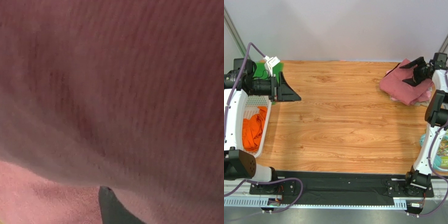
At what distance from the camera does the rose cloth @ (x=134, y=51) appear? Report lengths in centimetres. ~6.4 centimetres
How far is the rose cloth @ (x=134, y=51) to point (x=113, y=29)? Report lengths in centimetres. ~0.5 centimetres
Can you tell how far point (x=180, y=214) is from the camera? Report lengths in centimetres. ~7.7 centimetres
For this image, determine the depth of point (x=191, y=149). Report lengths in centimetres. ~6.5 centimetres
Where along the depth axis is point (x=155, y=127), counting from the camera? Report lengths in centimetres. ~6.5 centimetres
